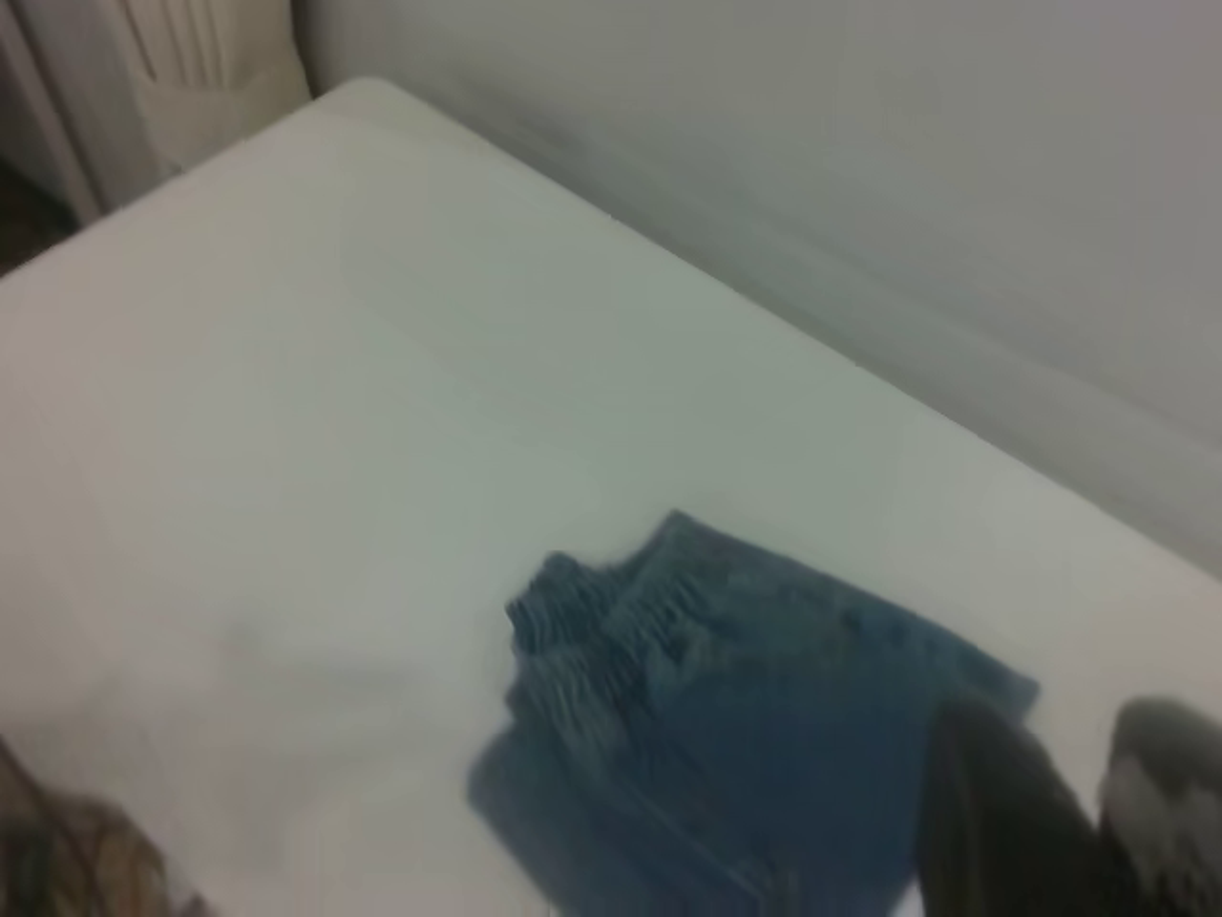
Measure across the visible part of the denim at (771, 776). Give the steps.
Actual span ≈ 24.2 cm
Edges: (520, 668), (911, 836)
Span in the image = √((911 − 520)² + (836 − 668)²) = 426 px
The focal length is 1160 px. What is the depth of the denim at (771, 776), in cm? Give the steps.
Distance = focal length × actual span ÷ span in the image = 1160 × 24.2 ÷ 426 = 65.9 cm
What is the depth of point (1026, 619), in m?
0.76
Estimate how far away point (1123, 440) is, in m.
0.82
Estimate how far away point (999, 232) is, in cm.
79.1
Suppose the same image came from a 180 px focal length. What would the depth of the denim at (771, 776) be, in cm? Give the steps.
Distance = focal length × actual span ÷ span in the image = 180 × 24.2 ÷ 426 = 10.2 cm
